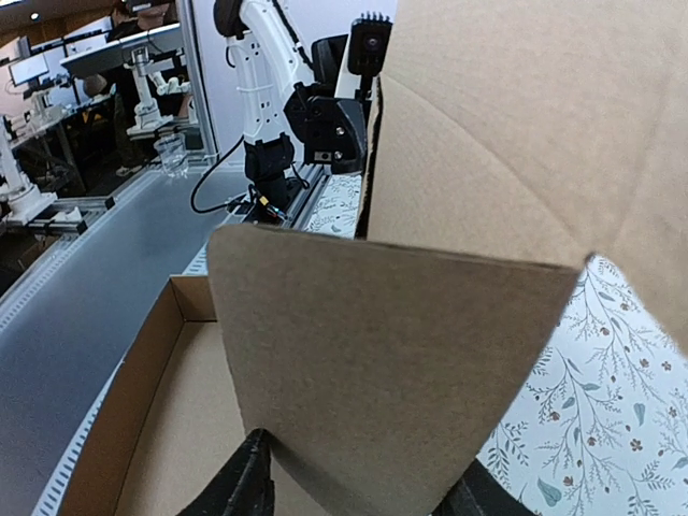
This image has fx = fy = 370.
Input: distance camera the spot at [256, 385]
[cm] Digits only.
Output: 8.0
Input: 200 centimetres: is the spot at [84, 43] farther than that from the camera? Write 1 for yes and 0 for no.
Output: 1
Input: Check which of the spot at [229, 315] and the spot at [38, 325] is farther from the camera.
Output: spot at [38, 325]
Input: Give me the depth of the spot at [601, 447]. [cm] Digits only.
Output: 28.7
